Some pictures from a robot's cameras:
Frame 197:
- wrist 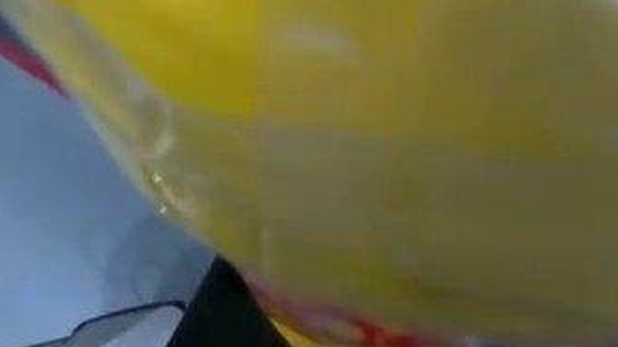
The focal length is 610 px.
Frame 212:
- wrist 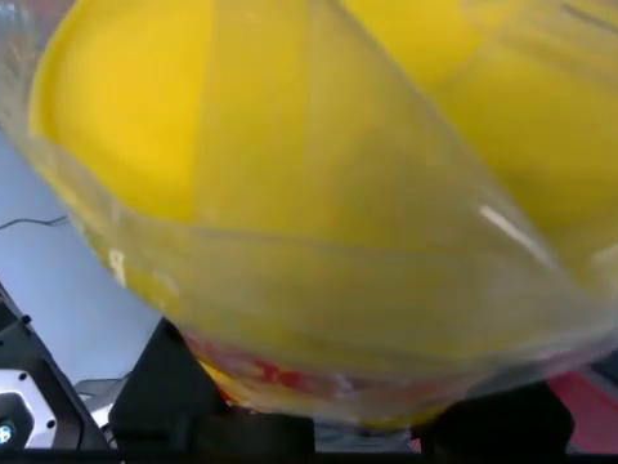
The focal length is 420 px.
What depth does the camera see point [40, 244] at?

1.35 metres

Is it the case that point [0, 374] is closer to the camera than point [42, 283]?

yes

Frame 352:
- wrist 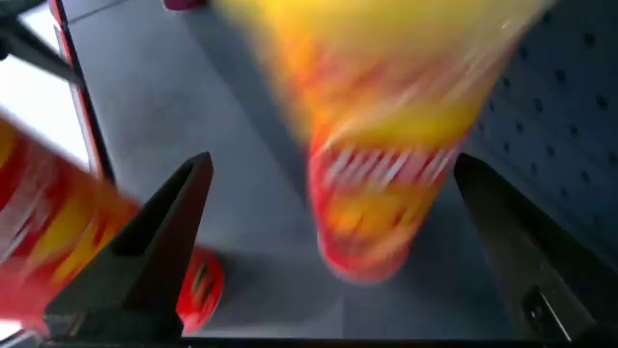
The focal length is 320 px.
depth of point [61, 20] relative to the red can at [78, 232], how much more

0.31 metres

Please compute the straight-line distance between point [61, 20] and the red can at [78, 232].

0.46 metres

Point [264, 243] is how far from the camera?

0.24 metres

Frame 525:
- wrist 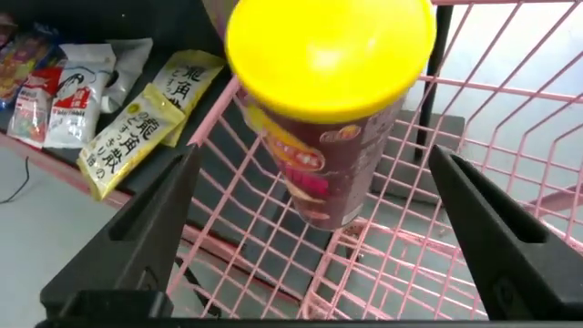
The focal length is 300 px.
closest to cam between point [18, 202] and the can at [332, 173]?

the can at [332, 173]

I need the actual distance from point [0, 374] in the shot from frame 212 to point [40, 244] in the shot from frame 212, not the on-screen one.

1.11 metres

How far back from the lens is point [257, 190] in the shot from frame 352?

0.26 metres

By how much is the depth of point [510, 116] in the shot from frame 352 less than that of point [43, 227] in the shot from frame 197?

1.04 metres

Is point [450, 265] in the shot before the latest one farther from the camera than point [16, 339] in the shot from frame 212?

no

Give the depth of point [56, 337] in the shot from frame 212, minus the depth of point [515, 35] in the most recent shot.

0.20 metres

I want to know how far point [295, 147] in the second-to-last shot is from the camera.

0.28 metres

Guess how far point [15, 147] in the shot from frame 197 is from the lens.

1.32 metres

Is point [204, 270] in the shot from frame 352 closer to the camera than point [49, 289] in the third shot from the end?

yes

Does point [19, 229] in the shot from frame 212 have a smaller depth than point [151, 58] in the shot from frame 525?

no

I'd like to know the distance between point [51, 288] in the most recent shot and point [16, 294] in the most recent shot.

1.50 metres

